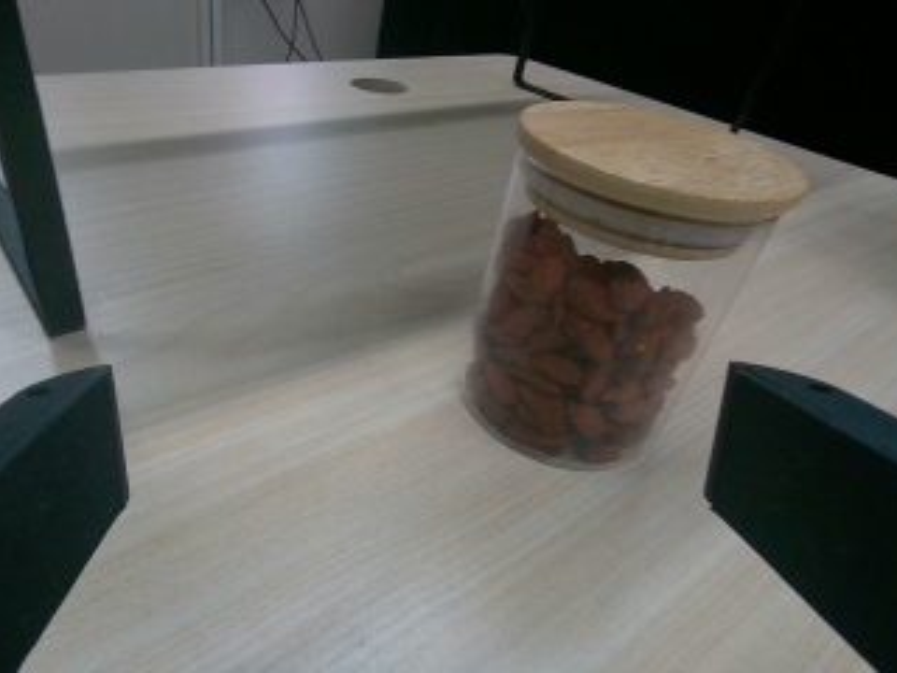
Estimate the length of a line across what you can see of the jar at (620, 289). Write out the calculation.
Physical size ≈ 7.2 cm
Edge pixels: (491, 261), (723, 313)
Size in pixels = √((723 − 491)² + (313 − 261)²) = 238 px
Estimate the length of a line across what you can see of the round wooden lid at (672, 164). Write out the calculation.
Physical size ≈ 7.7 cm
Edge pixels: (521, 131), (803, 194)
Size in pixels = √((803 − 521)² + (194 − 131)²) = 289 px
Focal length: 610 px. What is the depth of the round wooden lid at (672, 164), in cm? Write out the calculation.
Depth = focal length × physical size / size in pixels = 610 × 7.7 / 289 = 16.3 cm
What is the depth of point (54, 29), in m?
1.421
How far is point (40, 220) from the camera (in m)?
0.220
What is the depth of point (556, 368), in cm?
19.2
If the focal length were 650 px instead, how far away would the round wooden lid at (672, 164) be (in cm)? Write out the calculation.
Depth = focal length × physical size / size in pixels = 650 × 7.7 / 289 = 17.3 cm
